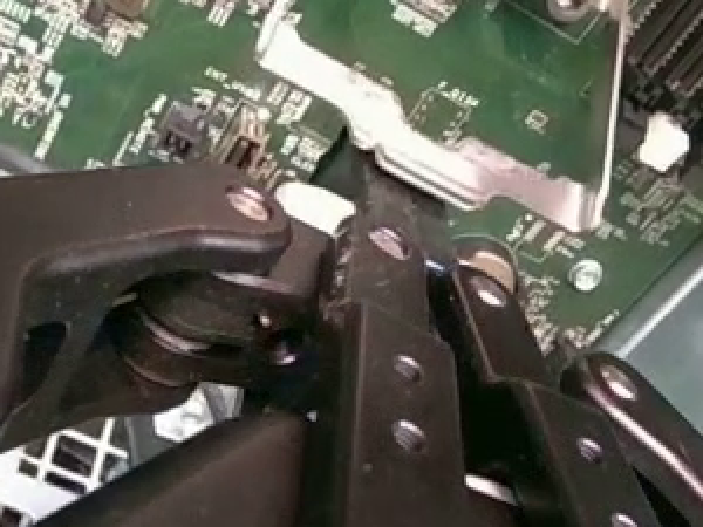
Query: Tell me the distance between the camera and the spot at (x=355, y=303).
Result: Approximately 10.2 cm.
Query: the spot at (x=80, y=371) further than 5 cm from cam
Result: yes
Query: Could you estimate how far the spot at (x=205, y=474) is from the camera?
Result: It's 7.5 cm away.
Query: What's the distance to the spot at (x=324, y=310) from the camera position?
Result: I'd estimate 10.8 cm.
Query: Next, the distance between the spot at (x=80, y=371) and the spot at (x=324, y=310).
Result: Straight line: 2.8 cm.
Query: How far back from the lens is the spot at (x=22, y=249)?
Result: About 8.4 cm from the camera.
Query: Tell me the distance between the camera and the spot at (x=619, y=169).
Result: Looks like 21.0 cm.
